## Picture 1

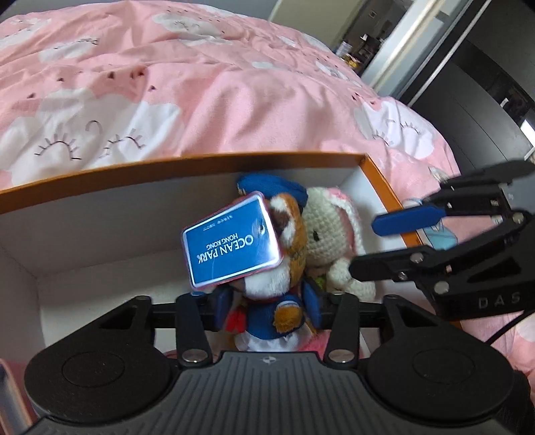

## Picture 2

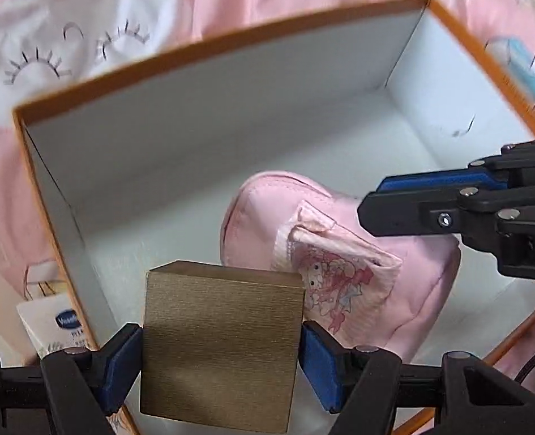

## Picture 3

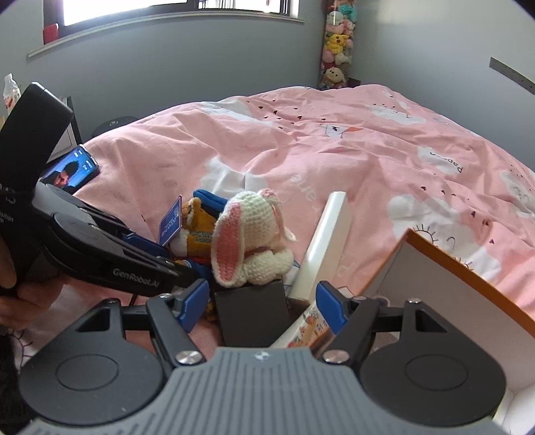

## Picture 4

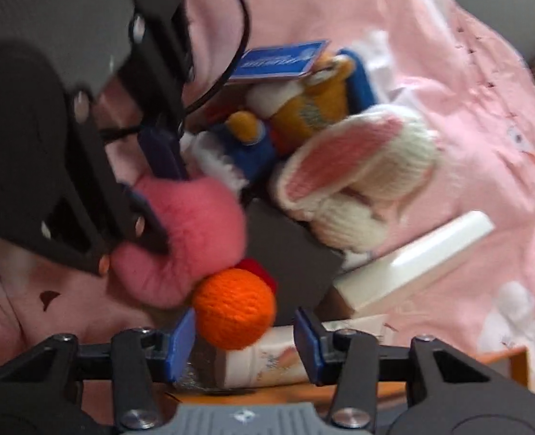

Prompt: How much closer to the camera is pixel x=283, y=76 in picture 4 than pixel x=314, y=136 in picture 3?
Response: 32.3 centimeters

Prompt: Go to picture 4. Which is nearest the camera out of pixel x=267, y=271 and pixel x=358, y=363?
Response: Pixel x=358, y=363

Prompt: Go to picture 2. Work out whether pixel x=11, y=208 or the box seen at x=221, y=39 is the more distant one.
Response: Pixel x=11, y=208

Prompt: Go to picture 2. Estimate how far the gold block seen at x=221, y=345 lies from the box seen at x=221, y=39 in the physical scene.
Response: Approx. 16.4 centimeters

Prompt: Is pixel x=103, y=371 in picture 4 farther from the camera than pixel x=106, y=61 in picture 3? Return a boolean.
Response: False

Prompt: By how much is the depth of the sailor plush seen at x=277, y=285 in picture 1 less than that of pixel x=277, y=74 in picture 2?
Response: 15.0 centimeters

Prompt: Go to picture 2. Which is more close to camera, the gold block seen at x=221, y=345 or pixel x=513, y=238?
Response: Pixel x=513, y=238

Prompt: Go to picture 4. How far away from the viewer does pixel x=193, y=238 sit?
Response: Approx. 17.0 centimeters

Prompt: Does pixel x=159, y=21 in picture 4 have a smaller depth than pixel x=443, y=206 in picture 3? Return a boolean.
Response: True

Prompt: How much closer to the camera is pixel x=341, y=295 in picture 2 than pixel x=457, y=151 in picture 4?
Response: 10.9 centimeters

